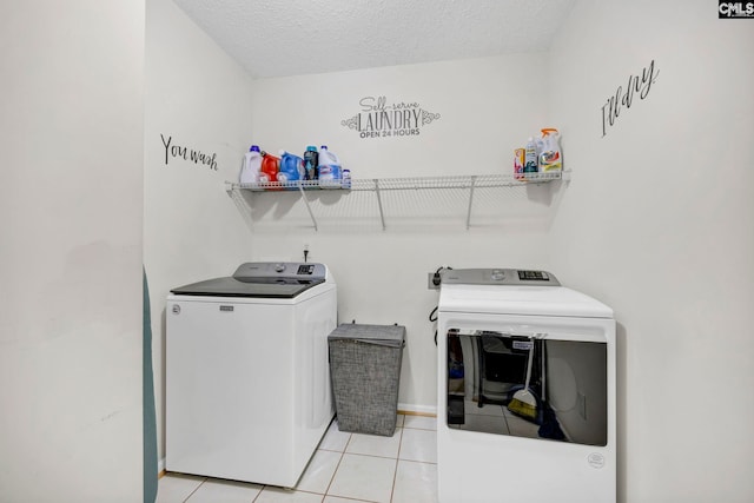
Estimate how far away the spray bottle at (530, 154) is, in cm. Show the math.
Opposite edges: (531, 138), (531, 176)
Real size ≈ 24.9 cm
Size in the image = 176 − 138 = 38 px
Focal length ≈ 310 px
Depth = focal length × real size / size in the image = 310 × 24.9 / 38 = 203.1 cm
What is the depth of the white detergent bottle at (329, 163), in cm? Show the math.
Opposite edges: (325, 145), (326, 187)
Real size ≈ 30.3 cm
Size in the image = √((326 − 325)² + (187 − 145)²) = 42 px
Depth = focal length × real size / size in the image = 310 × 30.3 / 42 = 223.6 cm
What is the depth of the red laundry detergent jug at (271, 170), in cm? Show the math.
Opposite edges: (271, 154), (271, 189)
Real size ≈ 26.5 cm
Size in the image = 189 − 154 = 35 px
Depth = focal length × real size / size in the image = 310 × 26.5 / 35 = 234.7 cm
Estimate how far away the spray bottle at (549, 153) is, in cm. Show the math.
Opposite edges: (550, 128), (550, 173)
Real size ≈ 28.1 cm
Size in the image = 173 − 128 = 45 px
Depth = focal length × real size / size in the image = 310 × 28.1 / 45 = 193.6 cm
